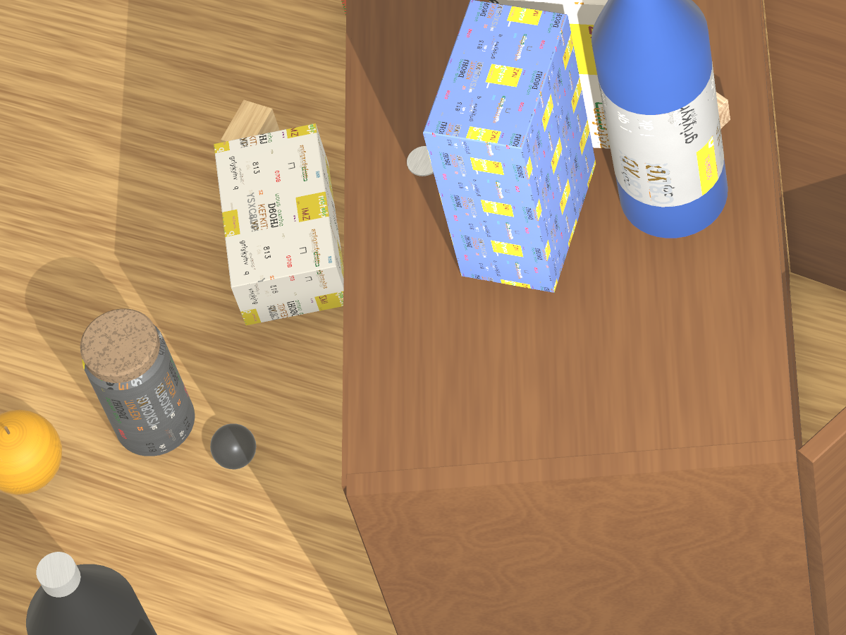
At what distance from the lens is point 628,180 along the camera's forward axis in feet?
6.87

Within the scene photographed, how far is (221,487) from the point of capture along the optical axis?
8.755 ft

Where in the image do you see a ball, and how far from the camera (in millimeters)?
(233, 446), 2645 millimeters

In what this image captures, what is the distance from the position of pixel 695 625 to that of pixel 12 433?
0.70 metres

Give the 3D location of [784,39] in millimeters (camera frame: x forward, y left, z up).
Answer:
(2387, -281, 216)

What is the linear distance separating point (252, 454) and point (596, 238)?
604 millimetres

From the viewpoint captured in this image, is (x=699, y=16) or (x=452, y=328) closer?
(x=699, y=16)

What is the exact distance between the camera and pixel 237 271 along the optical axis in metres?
2.70

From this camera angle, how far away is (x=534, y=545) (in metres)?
2.13

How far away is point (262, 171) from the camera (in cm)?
275.4

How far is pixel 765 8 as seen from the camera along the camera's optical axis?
93.06 inches

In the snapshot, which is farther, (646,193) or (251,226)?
(251,226)

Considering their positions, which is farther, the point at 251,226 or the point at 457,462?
the point at 251,226

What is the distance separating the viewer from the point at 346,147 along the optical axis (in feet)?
7.27

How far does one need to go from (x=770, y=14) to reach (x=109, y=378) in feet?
2.10

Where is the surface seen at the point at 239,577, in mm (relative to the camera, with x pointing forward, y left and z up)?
(2620, 157, -222)

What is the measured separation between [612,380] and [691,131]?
18.0 cm

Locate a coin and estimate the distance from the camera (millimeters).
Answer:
(419, 161), 2198 millimeters

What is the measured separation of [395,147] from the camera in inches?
87.00
